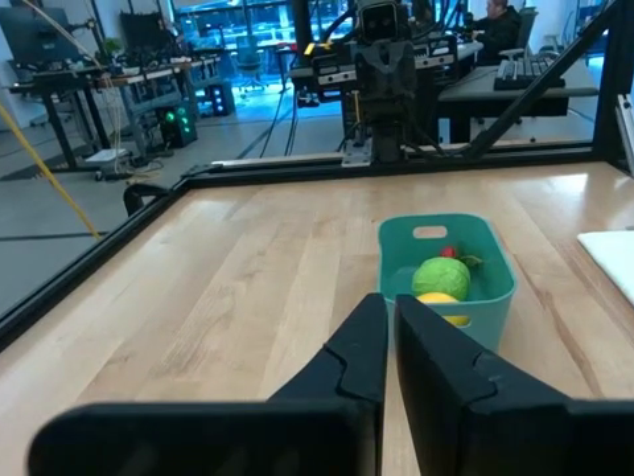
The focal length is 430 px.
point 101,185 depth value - 408 cm.
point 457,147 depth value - 78 cm.
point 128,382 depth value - 35 cm.
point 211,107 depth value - 530 cm.
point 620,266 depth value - 38 cm.
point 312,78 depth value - 56 cm.
